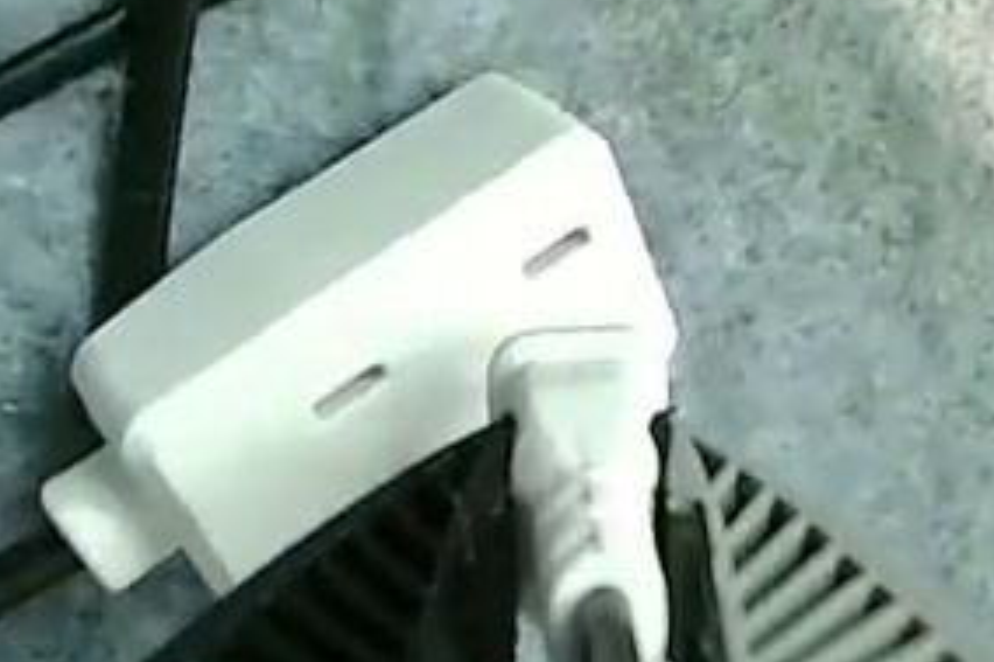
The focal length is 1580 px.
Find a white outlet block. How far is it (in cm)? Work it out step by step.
Position in the image: (337, 341)
Opposite edges: (43, 507), (621, 184)
Size in pixels = √((621 − 43)² + (507 − 184)²) = 662 px
Physical size ≈ 5.9 cm
Distance = focal length × physical size / size in pixels = 1580 × 5.9 / 662 = 14.1 cm
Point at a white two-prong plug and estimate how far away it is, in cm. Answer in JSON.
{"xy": [575, 429], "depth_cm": 12.4}
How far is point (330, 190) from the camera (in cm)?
14.9
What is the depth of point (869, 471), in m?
0.19
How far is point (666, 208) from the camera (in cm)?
17.0
